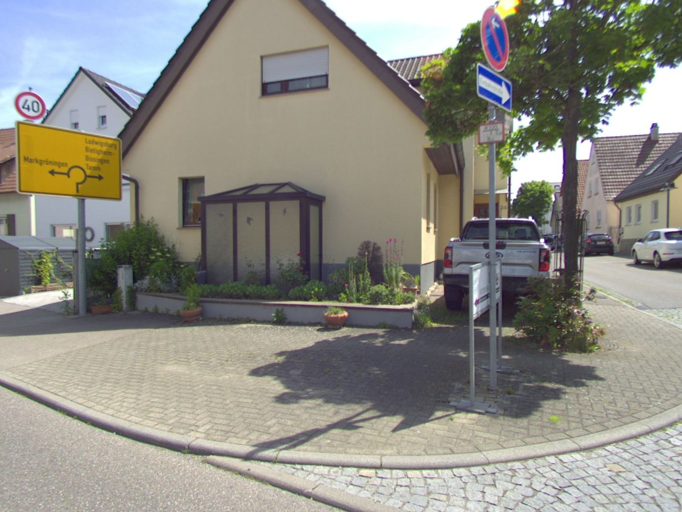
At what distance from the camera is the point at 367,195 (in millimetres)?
10272

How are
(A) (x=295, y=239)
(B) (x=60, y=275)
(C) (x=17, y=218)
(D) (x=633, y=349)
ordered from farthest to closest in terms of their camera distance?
(C) (x=17, y=218), (B) (x=60, y=275), (A) (x=295, y=239), (D) (x=633, y=349)

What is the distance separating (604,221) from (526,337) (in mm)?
35459

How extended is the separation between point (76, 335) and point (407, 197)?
7.09 metres

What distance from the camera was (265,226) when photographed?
11.0 meters

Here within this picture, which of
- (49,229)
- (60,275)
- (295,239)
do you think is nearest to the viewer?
(295,239)

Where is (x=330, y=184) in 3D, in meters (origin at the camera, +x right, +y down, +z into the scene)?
(-0.24, -1.61, 10.50)

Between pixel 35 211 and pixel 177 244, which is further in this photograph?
pixel 35 211

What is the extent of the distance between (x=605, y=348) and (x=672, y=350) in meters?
0.75

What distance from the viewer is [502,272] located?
5.13m

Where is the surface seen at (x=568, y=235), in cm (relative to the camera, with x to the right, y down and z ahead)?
(312, -27, 642)

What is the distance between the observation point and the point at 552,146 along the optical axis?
26.7 ft

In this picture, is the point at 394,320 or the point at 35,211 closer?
the point at 394,320

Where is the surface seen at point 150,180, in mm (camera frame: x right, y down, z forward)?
(-5092, -1968, 11879)

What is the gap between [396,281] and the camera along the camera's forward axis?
857cm

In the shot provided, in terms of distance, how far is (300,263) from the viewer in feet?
33.6

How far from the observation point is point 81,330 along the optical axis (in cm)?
848

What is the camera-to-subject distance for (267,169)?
10941mm

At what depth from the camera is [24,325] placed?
9.67m

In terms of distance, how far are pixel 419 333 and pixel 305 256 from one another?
164 inches

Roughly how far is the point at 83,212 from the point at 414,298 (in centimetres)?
1966

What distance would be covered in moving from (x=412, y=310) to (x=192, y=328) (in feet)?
13.2

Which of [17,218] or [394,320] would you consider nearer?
[394,320]
